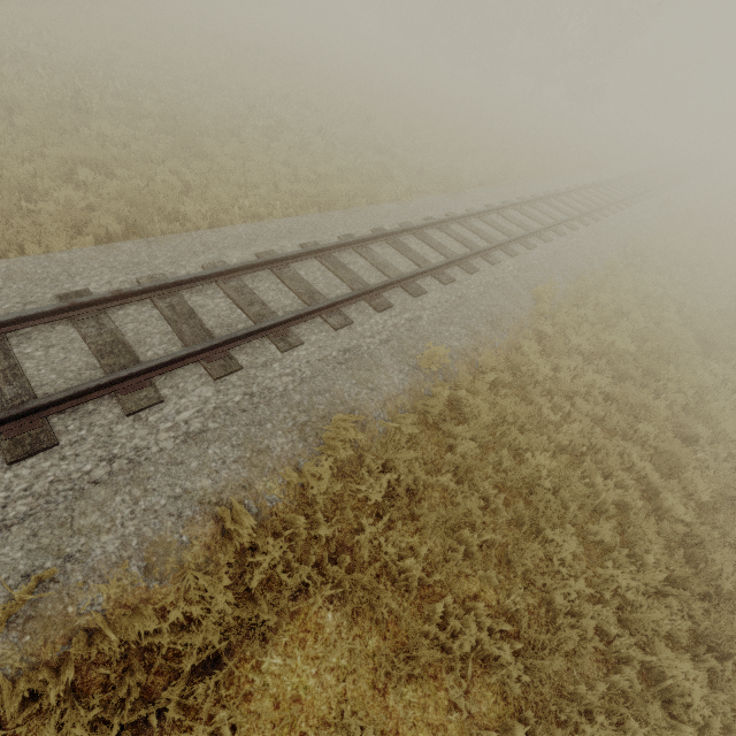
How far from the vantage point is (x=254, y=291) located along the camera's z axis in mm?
6504

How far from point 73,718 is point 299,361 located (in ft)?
13.7

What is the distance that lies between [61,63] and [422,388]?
16.9 meters

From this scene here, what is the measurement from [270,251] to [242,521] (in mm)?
5285

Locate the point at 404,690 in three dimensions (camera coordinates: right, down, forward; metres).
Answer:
(0.37, 3.34, 3.81)

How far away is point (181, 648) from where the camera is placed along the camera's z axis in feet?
10.9

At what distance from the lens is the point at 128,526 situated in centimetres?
373

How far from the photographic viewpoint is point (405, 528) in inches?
196

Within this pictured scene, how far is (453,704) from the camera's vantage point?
383 centimetres

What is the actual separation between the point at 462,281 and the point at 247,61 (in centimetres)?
2068

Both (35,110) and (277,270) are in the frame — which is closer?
(277,270)

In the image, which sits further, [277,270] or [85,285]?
[277,270]

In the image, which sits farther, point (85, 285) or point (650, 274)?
point (650, 274)

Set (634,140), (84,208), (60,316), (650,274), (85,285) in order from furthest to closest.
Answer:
(634,140) > (650,274) > (84,208) > (85,285) > (60,316)

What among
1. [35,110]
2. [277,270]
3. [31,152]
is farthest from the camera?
[35,110]

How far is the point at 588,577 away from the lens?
4992mm

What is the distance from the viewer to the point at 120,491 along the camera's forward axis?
12.9 ft

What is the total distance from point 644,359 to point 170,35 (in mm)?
26474

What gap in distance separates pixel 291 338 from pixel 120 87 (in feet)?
43.6

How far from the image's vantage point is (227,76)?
17391mm

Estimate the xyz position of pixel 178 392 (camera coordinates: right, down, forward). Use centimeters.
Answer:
(-244, 32, 474)

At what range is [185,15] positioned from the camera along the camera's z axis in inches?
982
